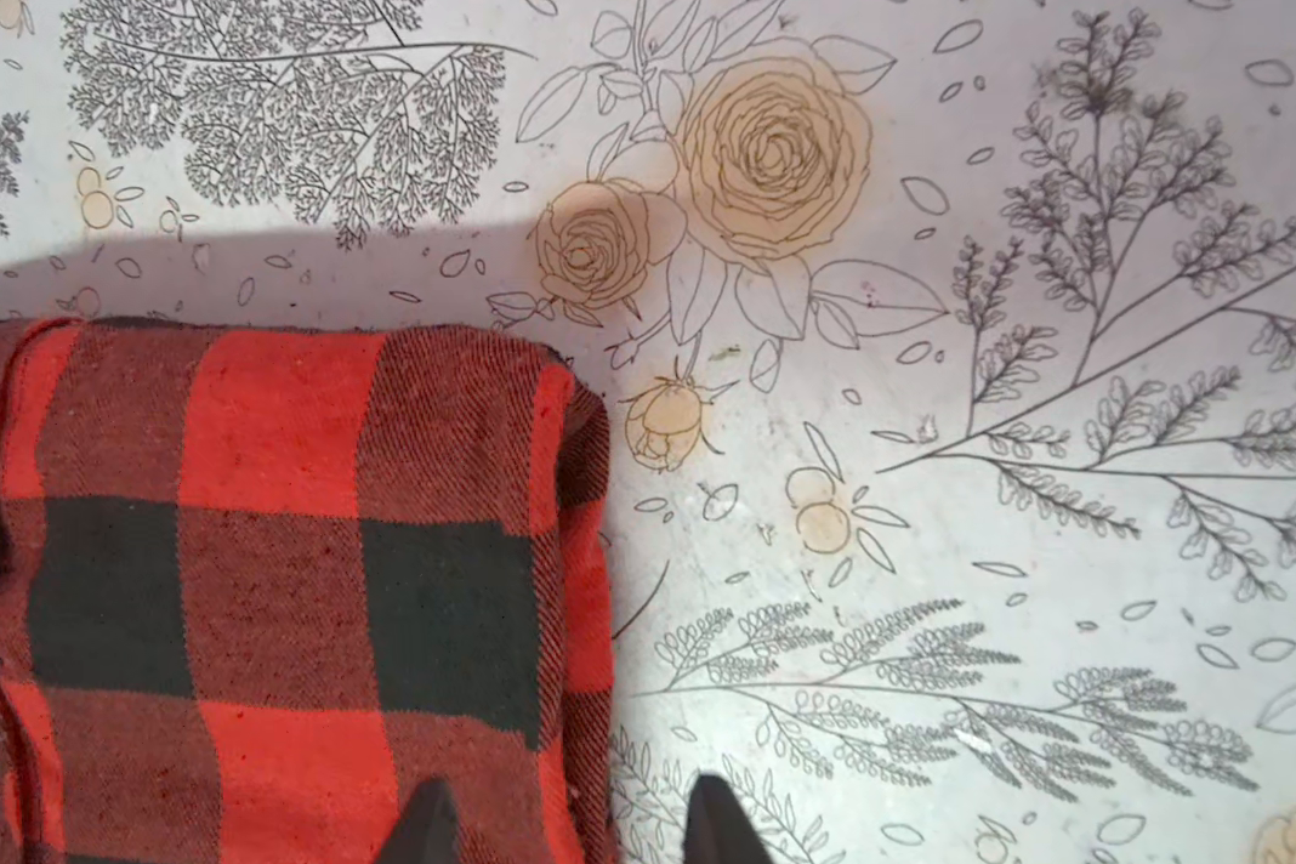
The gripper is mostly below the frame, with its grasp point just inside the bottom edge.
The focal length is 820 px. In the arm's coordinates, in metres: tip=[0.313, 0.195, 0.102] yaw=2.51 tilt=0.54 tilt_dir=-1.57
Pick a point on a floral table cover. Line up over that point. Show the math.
Floral table cover: pixel (1061, 288)
Spot straight below the gripper: (699, 592)
Offset right in the picture ≈ 0.068 m
Offset up in the picture ≈ 0.061 m
Picture right, in the arm's axes = (cos(yaw), sin(yaw)) = (cos(2.51), sin(2.51)) = (-0.807, 0.590)
Picture up, in the arm's axes = (-sin(yaw), cos(yaw)) = (-0.590, -0.807)
Move = offset right × picture right + offset up × picture up = 0.068 × (-0.807, 0.590) + 0.061 × (-0.590, -0.807) = (-0.091, -0.009) m
New position = tip + move = (0.313, 0.195) + (-0.091, -0.009) = (0.222, 0.186) m
Distance to move = √((-0.091)² + (-0.009)²) = 0.091 m
Lined up already (within 0.02 m)? 0.091 ≥ 0.02, so no
